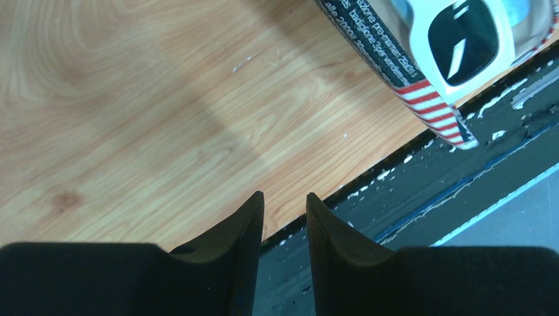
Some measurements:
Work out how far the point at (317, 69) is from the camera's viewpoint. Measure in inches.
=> About 6.7 inches.
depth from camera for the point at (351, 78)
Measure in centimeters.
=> About 17.8 centimeters.
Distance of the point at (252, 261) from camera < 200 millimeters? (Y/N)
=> Y.
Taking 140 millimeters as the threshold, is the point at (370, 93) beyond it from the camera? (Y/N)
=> Y.
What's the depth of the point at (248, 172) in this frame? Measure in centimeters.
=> About 19.1 centimeters.
